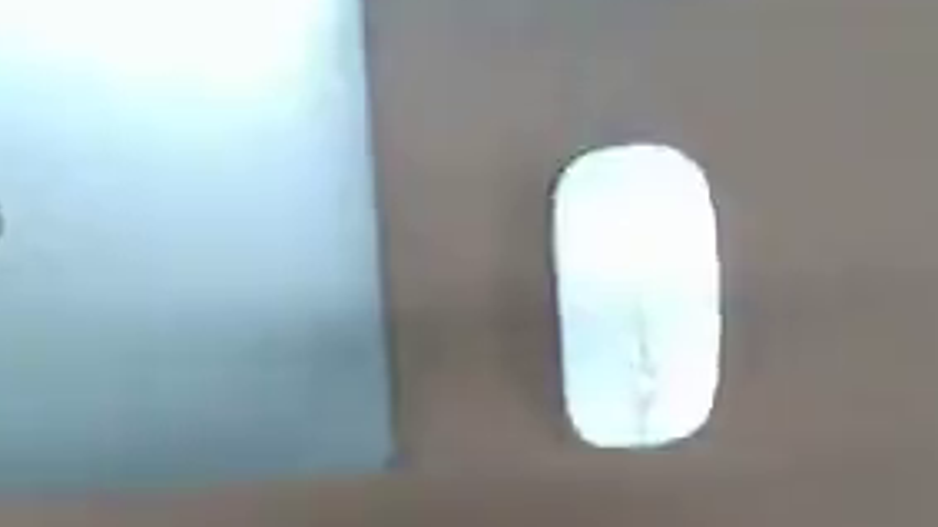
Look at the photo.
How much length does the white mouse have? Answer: 111 millimeters
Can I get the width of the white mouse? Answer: 60 millimeters
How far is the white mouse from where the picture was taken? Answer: 466 millimeters
